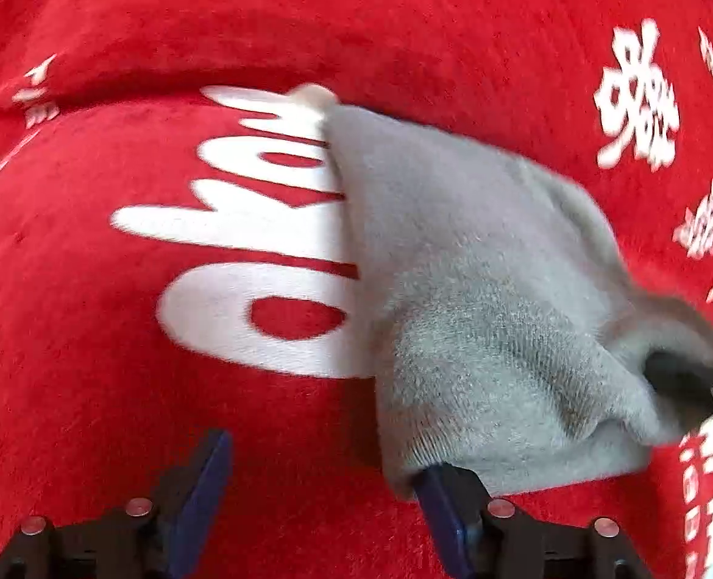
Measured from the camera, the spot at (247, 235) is 19 cm away.
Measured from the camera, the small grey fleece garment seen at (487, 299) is 13 cm away.
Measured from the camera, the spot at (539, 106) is 28 cm away.
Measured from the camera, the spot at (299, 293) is 18 cm away.
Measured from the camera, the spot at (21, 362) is 11 cm away.
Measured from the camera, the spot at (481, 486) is 8 cm away.
